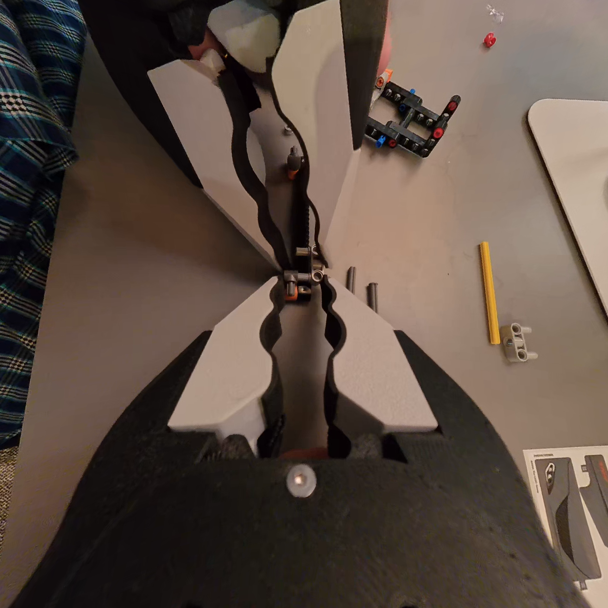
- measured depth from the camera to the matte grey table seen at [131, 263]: 5.9 inches.
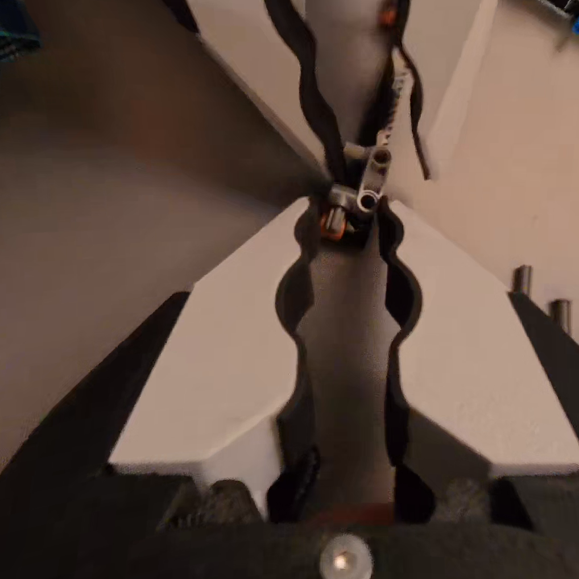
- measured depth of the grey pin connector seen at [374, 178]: 5.6 inches.
